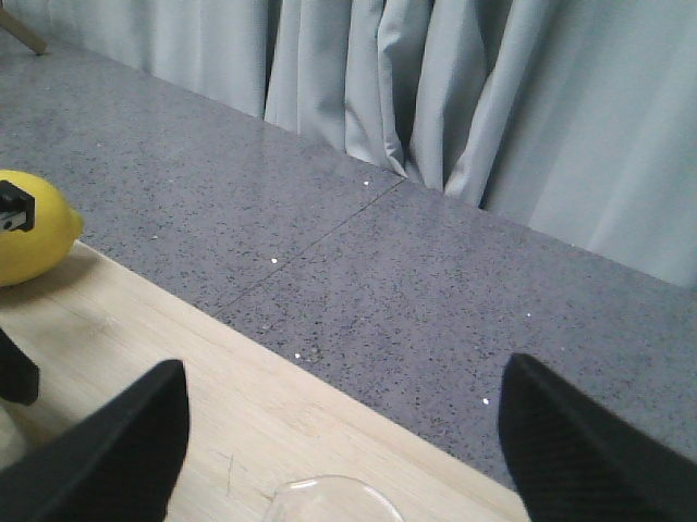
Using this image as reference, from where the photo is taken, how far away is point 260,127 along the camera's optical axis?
63.6 centimetres

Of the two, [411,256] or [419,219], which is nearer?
[411,256]

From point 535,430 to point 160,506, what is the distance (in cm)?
6.9

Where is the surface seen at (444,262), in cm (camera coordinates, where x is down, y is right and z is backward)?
(1.1, 7.9, -45.8)

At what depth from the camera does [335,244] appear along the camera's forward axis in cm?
45.2

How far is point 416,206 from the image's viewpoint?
21.11 inches

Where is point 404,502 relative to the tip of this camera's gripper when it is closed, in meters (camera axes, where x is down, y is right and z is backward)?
(0.083, 0.023, -0.127)

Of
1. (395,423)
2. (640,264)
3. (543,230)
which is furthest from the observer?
(543,230)

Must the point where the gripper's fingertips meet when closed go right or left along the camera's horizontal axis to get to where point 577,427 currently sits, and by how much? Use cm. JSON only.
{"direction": "right", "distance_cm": 3.4}

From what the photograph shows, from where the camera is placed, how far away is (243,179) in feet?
1.70

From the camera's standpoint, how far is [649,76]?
1.505ft

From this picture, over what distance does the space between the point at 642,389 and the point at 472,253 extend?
17.0cm

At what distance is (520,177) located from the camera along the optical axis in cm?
56.0

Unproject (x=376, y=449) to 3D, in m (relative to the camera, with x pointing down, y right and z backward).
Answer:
(0.099, 0.012, -0.265)

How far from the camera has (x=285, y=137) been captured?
0.62 m

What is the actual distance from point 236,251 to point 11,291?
0.15 metres

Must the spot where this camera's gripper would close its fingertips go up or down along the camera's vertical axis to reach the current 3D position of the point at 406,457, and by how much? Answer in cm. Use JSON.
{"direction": "down", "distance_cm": 7.1}

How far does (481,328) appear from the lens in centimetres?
39.1

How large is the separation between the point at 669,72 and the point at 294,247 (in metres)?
0.34

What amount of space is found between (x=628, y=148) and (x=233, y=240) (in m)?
0.36

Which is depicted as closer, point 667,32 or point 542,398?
point 542,398

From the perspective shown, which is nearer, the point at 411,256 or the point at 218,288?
the point at 218,288

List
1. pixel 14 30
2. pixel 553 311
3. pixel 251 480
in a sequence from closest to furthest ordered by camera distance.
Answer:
pixel 251 480
pixel 553 311
pixel 14 30

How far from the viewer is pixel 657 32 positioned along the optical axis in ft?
1.47

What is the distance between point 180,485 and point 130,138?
16.29 inches

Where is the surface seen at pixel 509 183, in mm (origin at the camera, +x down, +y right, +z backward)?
(-70, 166, -565)

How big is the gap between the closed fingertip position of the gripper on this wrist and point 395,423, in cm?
17.6
